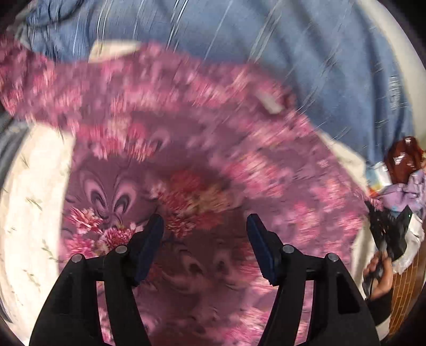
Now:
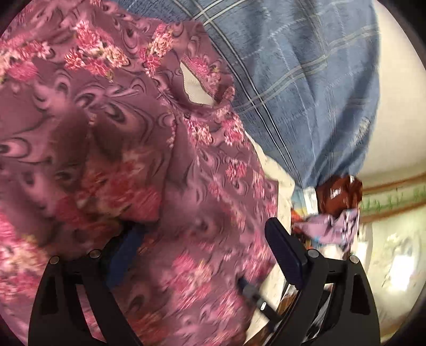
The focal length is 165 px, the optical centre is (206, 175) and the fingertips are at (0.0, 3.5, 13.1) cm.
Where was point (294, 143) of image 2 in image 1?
[348, 124]
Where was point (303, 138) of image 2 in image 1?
[352, 117]
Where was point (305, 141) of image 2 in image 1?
[355, 119]
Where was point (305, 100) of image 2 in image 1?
[340, 86]
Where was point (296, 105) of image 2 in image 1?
[336, 93]
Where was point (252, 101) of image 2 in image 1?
[307, 103]
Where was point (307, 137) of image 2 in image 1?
[354, 115]
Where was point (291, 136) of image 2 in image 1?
[344, 119]
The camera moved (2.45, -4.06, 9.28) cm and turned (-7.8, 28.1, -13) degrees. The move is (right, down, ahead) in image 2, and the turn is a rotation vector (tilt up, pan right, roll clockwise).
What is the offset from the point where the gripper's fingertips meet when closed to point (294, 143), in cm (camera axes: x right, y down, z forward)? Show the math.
In image 1: (348, 124)
Lens distortion: too large to triangulate
Depth ≈ 26.7 cm
Right of the camera ≈ 16.1 cm
Down from the camera ≈ -5.8 cm
From the fingertips = (right, down, depth) - fingertips = (16.1, -5.8, 26.7) - (0.0, 3.5, 13.1) = (16.1, -9.3, 13.6) cm
If I closed now, would that point be between the fingertips? no
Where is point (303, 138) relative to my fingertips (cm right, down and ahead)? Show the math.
In image 1: (352, 117)
Lens distortion: too large to triangulate
Depth ≈ 25.7 cm
Right of the camera ≈ 17.6 cm
Down from the camera ≈ -6.7 cm
From the fingertips = (right, down, depth) - fingertips = (17.6, -6.7, 25.7) - (0.0, 3.5, 13.1) = (17.6, -10.2, 12.6) cm
If I closed now, would that point be between the fingertips? no
